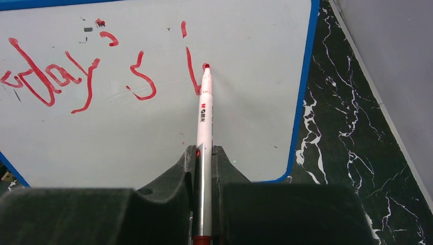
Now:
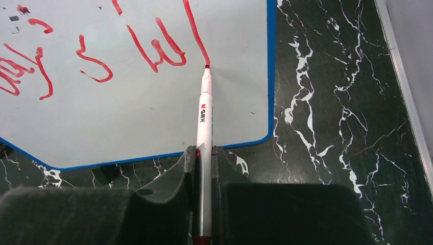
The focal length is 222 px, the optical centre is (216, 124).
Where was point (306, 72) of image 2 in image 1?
[312, 119]
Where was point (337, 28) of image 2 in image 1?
[334, 85]
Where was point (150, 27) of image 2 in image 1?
[206, 51]
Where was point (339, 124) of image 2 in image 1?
[347, 167]
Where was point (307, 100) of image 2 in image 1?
[316, 143]
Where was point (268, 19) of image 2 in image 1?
[305, 54]
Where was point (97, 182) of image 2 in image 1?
hidden
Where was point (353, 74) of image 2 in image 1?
[353, 123]
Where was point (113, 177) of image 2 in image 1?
hidden
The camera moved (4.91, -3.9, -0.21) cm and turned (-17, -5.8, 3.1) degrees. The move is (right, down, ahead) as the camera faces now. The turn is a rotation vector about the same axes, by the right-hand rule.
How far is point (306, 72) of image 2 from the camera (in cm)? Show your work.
In image 1: (312, 119)
Lens distortion: small
Without the rotation = (312, 119) rotated by (17, 5.8, -3.1) degrees = (344, 42)
Disparity in x = 344 − 306 = 38 px
Pixels from centre = 344 − 216 = 128 px
Depth = (focal length × move right − pixels from centre × move ahead) ÷ disparity = (222 × 4.91 − 128 × (-0.21)) ÷ 38 = (1090.02 − (-26.88)) ÷ 38 = 1116.9 ÷ 38 = 29.4 cm
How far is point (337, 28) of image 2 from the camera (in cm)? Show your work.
In image 1: (334, 85)
Lens distortion: small
Without the rotation = (334, 85) rotated by (17, 5.8, -3.1) degrees = (376, -3)
Disparity in x = 376 − 337 = 39 px
Pixels from centre = 376 − 216 = 160 px
Depth = (focal length × move right − pixels from centre × move ahead) ÷ disparity = (222 × 4.91 − 160 × (-0.21)) ÷ 39 = (1090.02 − (-33.6)) ÷ 39 = 1123.62 ÷ 39 = 28.8 cm
